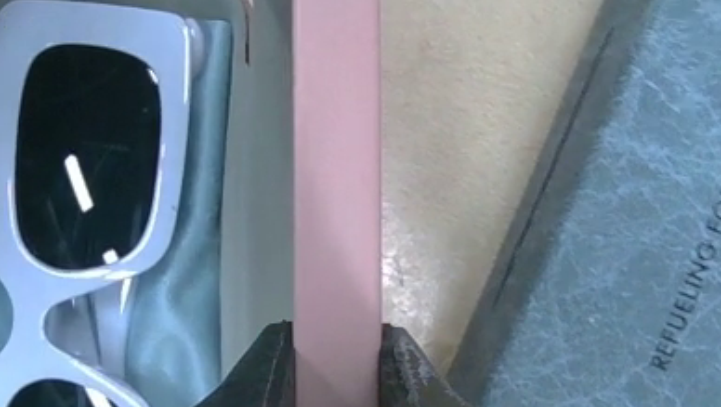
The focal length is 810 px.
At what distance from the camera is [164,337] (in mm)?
184

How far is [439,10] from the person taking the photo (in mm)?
213

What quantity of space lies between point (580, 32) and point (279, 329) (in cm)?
12.9

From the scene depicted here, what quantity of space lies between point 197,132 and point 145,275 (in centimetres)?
3.5

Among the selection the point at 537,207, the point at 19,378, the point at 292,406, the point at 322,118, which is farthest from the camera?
the point at 537,207

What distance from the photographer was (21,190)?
0.175m

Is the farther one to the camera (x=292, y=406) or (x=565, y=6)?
(x=565, y=6)

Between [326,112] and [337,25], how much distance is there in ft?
0.048

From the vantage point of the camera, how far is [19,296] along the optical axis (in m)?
0.175

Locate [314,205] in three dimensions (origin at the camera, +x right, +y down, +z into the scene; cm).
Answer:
(-0.8, 0.0, 13.3)

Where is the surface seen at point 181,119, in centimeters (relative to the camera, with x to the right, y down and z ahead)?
(-4.0, -1.9, 18.2)

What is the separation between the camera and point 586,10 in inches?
8.62

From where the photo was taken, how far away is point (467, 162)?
0.214 meters

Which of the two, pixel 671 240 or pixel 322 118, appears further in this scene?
pixel 671 240

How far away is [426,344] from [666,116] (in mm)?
82

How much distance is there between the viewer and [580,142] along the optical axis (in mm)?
189

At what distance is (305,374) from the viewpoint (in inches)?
5.09

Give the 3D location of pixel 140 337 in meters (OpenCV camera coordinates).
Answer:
(-0.051, 0.031, 0.183)

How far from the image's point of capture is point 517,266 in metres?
0.193

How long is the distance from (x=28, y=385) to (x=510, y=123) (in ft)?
0.443

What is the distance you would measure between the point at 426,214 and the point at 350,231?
0.268ft

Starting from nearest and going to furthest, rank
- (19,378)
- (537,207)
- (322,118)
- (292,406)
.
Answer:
(292,406) < (322,118) < (19,378) < (537,207)

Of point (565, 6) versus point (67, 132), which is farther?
point (565, 6)
